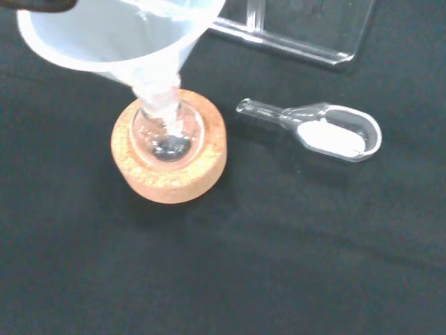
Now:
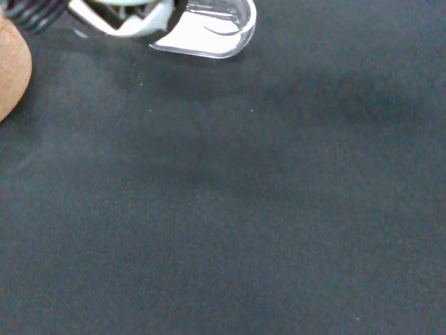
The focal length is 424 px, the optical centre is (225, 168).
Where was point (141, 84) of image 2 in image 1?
[298, 171]
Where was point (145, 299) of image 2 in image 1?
[311, 313]
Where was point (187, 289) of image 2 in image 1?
[335, 311]
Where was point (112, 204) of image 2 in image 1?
[287, 252]
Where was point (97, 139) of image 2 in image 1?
[273, 207]
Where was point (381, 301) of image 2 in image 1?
out of view
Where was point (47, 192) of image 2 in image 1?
[246, 239]
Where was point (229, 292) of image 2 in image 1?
[360, 316]
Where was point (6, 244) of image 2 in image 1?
[226, 270]
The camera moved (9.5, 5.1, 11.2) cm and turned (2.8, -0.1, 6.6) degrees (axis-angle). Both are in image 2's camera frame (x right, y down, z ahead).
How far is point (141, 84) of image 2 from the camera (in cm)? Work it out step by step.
Match in image 1: (298, 171)
Lens distortion: small
Corrected for the turn = (298, 171) rotated by (-2.8, 0.1, -6.6) degrees = (300, 183)
Parallax in x = 300 - 141 = 159 px
Pixels from centre = 300 - 225 = 75 px
Depth = (focal length * move right - pixels from centre * move ahead) / parallax = (424 * 9.5 - 75 * 11.2) / 159 = (4028 - 840) / 159 = 3188 / 159 = 20.1 cm
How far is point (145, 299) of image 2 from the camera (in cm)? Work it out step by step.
Match in image 1: (311, 313)
Lens distortion: small
Corrected for the turn = (311, 313) rotated by (-2.8, 0.1, -6.6) degrees = (331, 325)
Parallax in x = 331 - 145 = 186 px
Pixels from centre = 331 - 225 = 106 px
Depth = (focal length * move right - pixels from centre * move ahead) / parallax = (424 * 9.5 - 106 * 11.2) / 186 = (4028 - 1187.2) / 186 = 2840.8 / 186 = 15.3 cm
